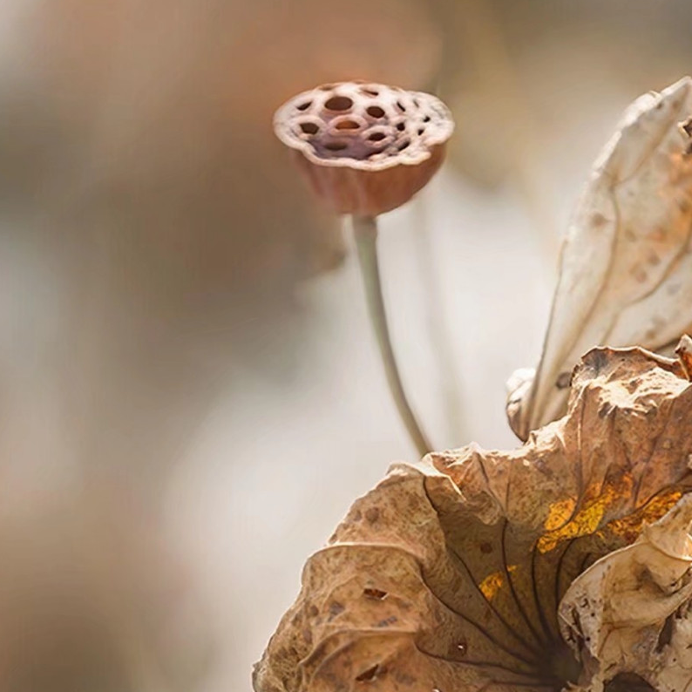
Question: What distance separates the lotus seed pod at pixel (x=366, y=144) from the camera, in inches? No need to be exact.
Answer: It's roughly 40 in from the lens.

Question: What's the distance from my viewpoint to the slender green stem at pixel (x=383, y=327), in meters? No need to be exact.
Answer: Roughly 1.11 m.

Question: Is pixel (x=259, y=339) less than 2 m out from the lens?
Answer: yes

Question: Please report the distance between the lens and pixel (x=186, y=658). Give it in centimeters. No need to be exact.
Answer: About 120 cm.

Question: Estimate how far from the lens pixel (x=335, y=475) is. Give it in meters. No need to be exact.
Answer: It's 1.22 m away.

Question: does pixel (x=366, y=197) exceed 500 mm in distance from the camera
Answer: yes

